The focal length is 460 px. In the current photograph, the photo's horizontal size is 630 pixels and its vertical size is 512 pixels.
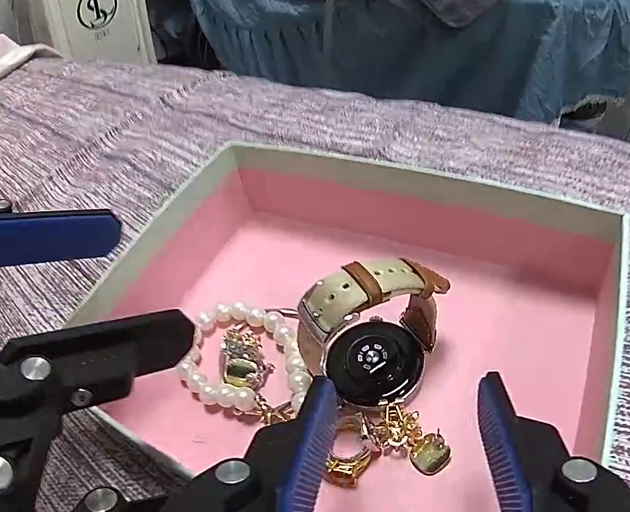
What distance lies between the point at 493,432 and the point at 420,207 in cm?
12.6

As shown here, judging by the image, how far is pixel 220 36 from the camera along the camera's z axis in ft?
4.287

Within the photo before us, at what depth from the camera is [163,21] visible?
155.5 centimetres

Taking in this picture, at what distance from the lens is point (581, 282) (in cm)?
17.7

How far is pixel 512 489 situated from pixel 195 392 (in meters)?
0.150

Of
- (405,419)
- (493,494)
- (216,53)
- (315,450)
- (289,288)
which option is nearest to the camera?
(315,450)

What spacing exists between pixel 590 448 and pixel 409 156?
0.216 metres

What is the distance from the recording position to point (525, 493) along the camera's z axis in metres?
0.066

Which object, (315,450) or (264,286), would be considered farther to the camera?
(264,286)

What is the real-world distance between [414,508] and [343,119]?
0.905 feet

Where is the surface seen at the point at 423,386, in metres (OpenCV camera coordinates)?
(0.042, 0.052, 0.172)

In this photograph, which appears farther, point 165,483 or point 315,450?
point 165,483

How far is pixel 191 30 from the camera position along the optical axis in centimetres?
160.3

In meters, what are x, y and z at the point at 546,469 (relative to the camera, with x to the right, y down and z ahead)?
(0.042, 0.040, 0.071)

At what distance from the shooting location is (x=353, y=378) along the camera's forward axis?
0.170 metres

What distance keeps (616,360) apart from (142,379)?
194 mm

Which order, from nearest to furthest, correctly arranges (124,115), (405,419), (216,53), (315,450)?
(315,450), (405,419), (124,115), (216,53)

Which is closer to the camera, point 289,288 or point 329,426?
point 329,426

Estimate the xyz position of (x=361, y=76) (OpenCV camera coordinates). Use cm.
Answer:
(7.4, -32.4, 78.2)

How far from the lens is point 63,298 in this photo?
245 mm

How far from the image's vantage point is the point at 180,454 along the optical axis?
0.563 feet

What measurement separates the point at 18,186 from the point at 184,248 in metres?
0.231

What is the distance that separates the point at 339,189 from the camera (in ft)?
0.718
